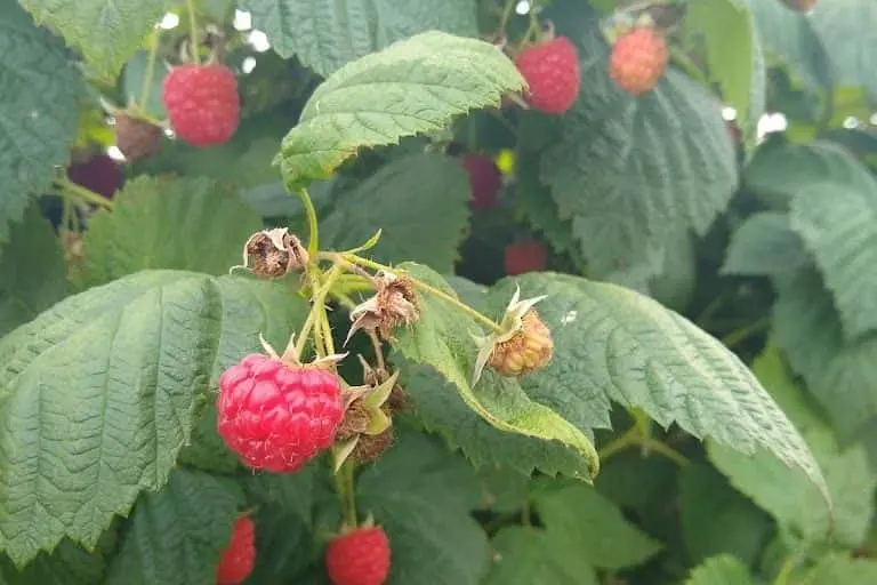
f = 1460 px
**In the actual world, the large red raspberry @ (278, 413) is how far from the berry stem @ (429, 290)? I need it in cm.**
Around 3.6 centimetres.

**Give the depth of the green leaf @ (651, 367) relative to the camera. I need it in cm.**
Around 26.8 centimetres.

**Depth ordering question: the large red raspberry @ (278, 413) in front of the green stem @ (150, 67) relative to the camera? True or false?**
True.

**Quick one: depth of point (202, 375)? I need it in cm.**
Around 25.3 centimetres.

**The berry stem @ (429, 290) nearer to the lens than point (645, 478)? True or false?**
True.

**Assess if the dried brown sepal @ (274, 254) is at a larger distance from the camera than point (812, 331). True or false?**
False.

